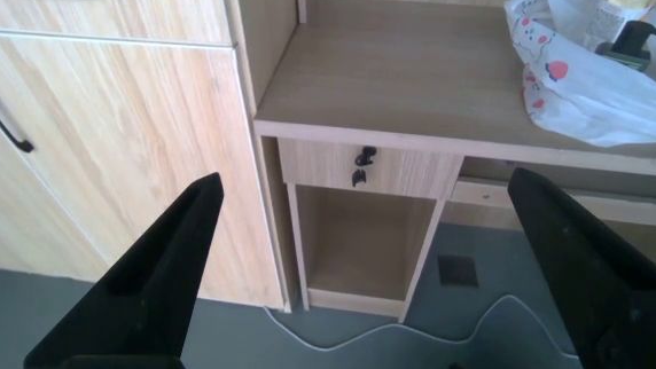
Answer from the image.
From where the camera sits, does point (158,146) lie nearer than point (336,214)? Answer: yep
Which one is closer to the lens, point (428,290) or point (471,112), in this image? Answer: point (471,112)
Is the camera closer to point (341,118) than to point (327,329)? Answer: yep
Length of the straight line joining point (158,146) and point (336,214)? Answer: ~24.6 in
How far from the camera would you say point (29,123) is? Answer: ~24.7 in
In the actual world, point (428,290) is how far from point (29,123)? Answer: ~40.3 in
